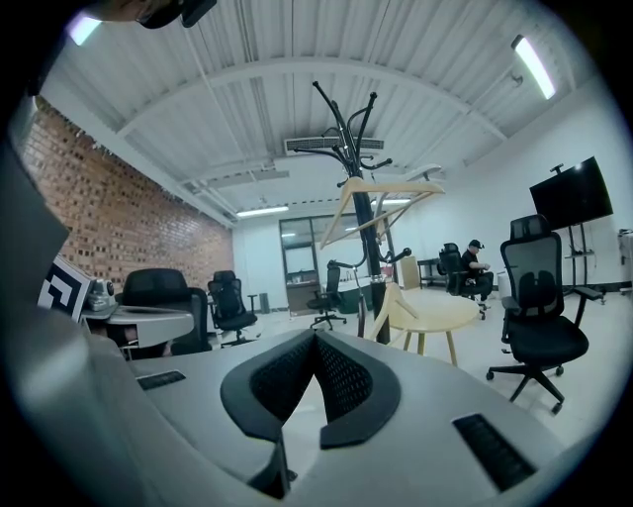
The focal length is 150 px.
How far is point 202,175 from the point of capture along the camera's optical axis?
2381 millimetres

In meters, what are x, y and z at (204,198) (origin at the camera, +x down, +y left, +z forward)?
(-1.432, 2.680, 3.141)

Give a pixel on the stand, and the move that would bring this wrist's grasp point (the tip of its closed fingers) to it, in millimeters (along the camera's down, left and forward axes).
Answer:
[358,169], offset (-368, -175, 388)

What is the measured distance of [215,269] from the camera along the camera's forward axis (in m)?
3.64

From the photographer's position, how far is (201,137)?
169.3 cm

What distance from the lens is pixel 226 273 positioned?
2.56 metres

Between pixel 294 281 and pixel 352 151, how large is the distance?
4.31 meters

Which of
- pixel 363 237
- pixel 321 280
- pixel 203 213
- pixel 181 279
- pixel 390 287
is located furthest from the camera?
pixel 321 280

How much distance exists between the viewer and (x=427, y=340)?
5.549 feet

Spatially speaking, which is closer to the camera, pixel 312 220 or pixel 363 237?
pixel 363 237

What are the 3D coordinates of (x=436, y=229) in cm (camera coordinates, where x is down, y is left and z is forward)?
(-91.8, -421.7, 423.7)

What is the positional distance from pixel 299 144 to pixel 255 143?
83.4 cm

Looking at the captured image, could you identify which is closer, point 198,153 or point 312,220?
point 198,153

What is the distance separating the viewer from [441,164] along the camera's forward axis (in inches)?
118.45

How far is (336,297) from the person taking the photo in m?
2.98

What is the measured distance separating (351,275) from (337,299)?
2.48m

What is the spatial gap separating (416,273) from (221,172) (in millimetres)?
6534

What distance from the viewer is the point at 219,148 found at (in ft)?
6.71
